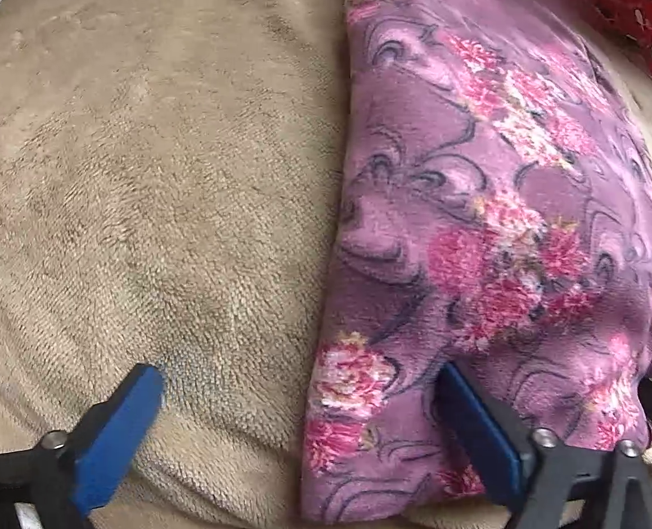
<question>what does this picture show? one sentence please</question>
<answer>a gripper with blue-padded fingers is over a fuzzy tan blanket and a purple fabric item with pink flowers.</answer>
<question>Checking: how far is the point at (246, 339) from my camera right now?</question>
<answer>about 0.102 m</answer>
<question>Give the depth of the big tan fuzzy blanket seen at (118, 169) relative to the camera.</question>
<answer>about 0.112 m</answer>
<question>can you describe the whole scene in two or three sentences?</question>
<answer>a soft tan blanket covers the left side, and a purple piece of fabric with pink flowers and dark swirls lies on the right. two black gripper fingers with blue pads reach in from the bottom. a bit of something red peeks in at the top right corner.</answer>
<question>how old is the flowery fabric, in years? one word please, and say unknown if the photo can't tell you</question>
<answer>unknown</answer>
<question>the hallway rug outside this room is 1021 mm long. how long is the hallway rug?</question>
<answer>1021 mm long</answer>
